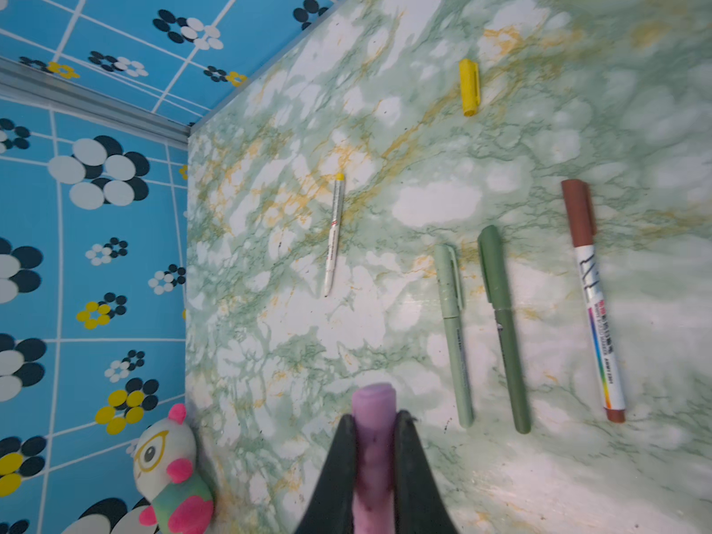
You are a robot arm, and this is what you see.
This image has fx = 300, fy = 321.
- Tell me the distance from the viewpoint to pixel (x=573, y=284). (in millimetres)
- about 192 millimetres
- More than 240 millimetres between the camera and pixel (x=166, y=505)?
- yes
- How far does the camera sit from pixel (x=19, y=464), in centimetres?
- about 50.1 centimetres
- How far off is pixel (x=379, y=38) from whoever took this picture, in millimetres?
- about 305 millimetres
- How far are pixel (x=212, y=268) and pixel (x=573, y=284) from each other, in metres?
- about 0.532 metres
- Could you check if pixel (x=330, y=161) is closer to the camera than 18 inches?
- yes
